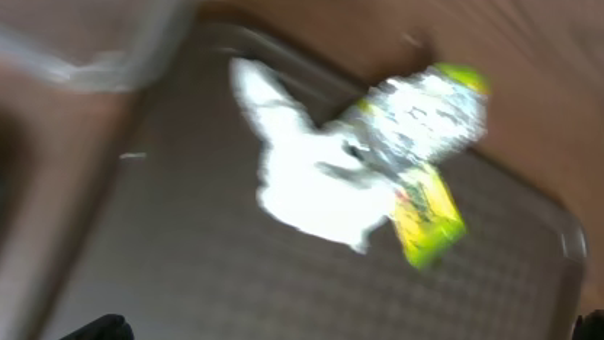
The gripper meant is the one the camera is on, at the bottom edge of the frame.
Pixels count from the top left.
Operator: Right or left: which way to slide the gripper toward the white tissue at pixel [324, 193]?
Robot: left
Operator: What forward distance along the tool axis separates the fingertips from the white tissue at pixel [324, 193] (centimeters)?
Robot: about 20.9cm
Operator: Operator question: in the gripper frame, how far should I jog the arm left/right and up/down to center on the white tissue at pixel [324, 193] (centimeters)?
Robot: left: 1.9cm, then down: 8.2cm
